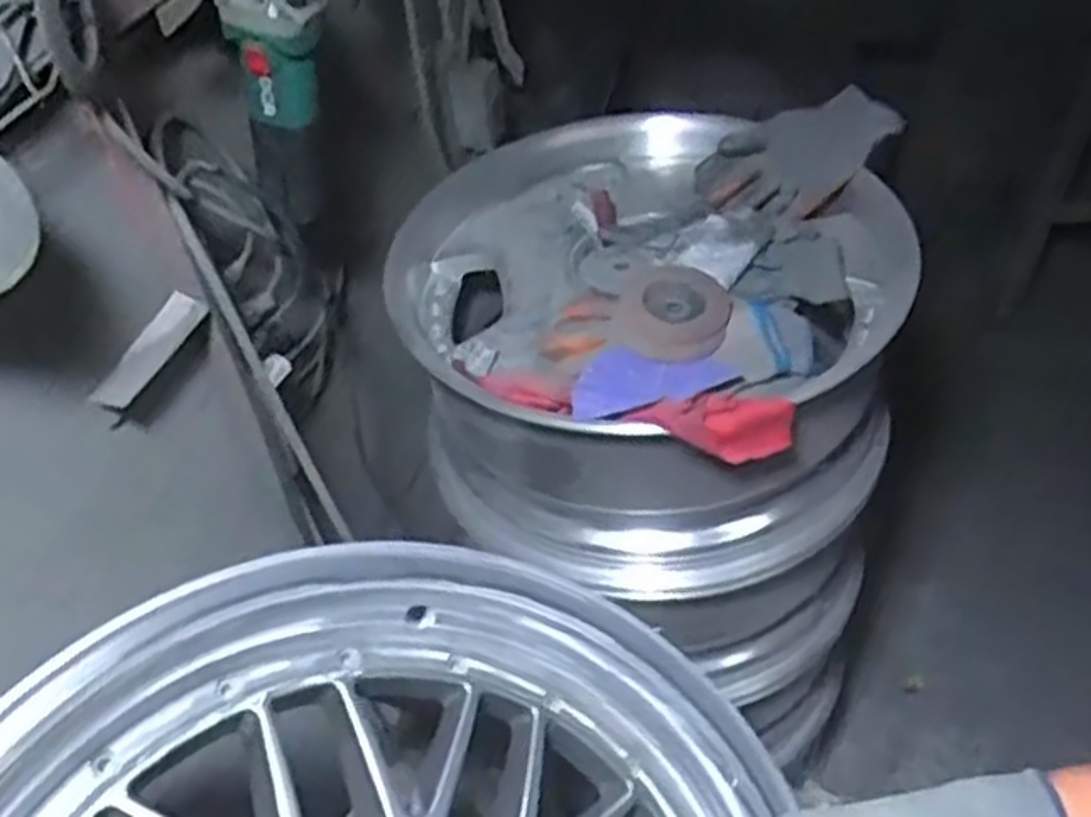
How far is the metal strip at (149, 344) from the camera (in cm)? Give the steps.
Endpoints: (196, 297), (105, 409)
Real span ≈ 11.4 cm
Span in pixels = √((196 − 105)² + (409 − 297)²) = 144 px
Focal length ≈ 1010 px
Depth = focal length × real span / span in pixels = 1010 × 11.4 / 144 = 80.0 cm
